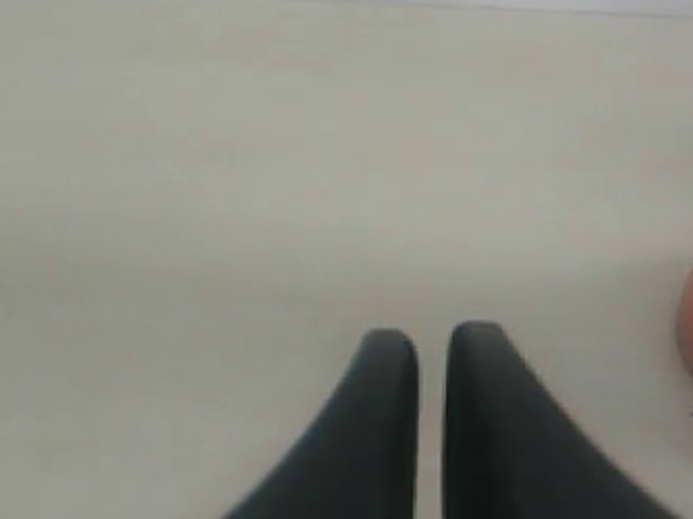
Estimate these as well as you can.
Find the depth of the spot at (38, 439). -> The spot at (38, 439) appears at a camera distance of 0.346 m.
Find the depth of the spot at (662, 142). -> The spot at (662, 142) appears at a camera distance of 0.515 m.
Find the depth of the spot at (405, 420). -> The spot at (405, 420) appears at a camera distance of 0.094 m.
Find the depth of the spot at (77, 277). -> The spot at (77, 277) appears at a camera distance of 0.414 m.
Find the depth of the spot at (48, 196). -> The spot at (48, 196) appears at a camera distance of 0.459 m.
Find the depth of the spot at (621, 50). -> The spot at (621, 50) appears at a camera distance of 0.610 m.
